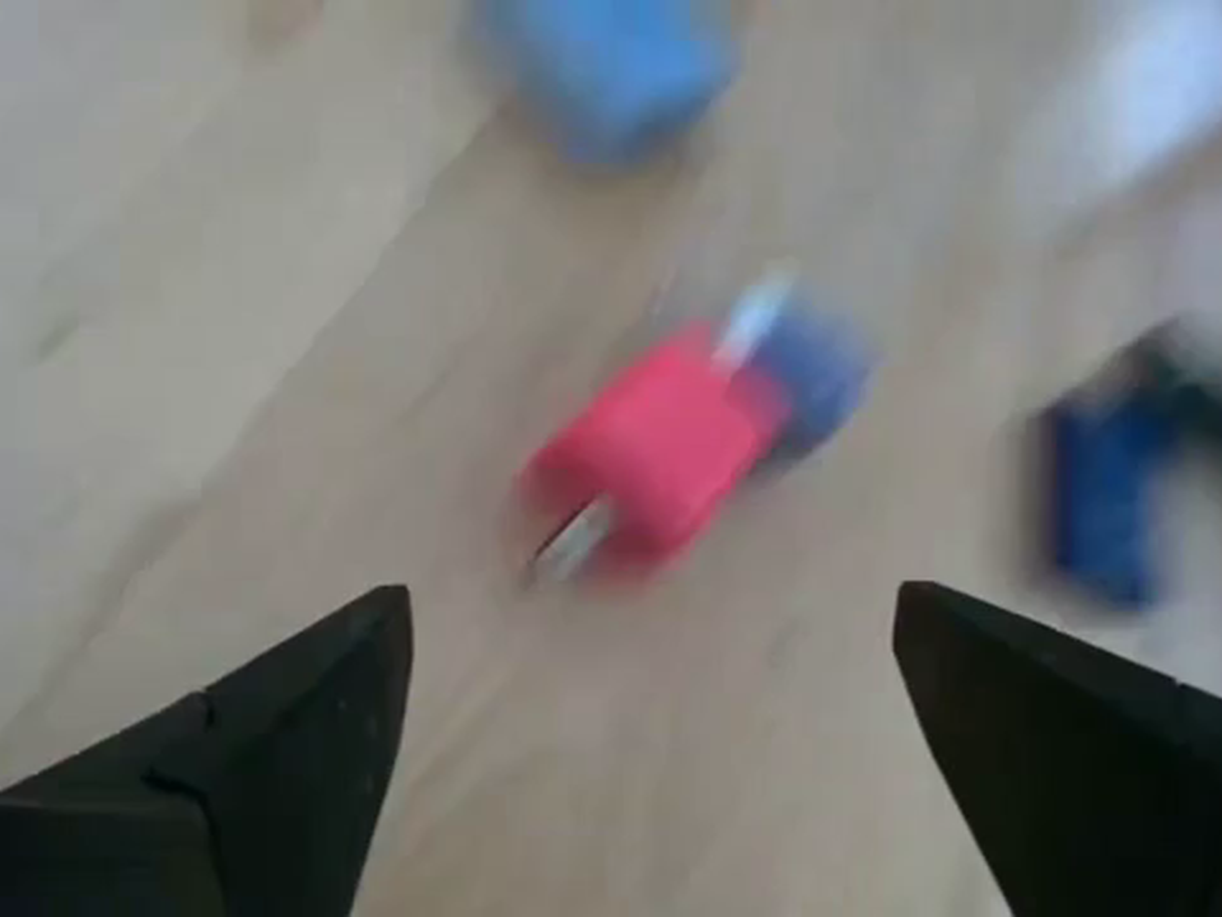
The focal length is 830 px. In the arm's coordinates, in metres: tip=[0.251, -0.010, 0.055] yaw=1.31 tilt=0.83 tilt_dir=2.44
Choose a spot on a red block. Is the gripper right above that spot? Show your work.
Red block: pixel (645, 459)
Going straight down, the gripper lands at: (523, 660)
Error right in the picture ≈ 0.010 m
Error up in the picture ≈ 0.031 m
Picture right, in the arm's axes = (cos(yaw), sin(yaw)) = (cos(1.31), sin(1.31)) = (0.258, 0.966)
Picture up, in the arm's axes = (-sin(yaw), cos(yaw)) = (-0.966, 0.258)
Move = error right × picture right + error up × picture up = 0.010 × (0.258, 0.966) + 0.031 × (-0.966, 0.258) = (-0.027, 0.018) m
New position = tip + move = (0.251, -0.010) + (-0.027, 0.018) = (0.224, 0.008) m
Length of the move = √((-0.027)² + 0.018²) = 0.032 m
Lined up (within 0.02 m)? 0.032 ≥ 0.02, so no
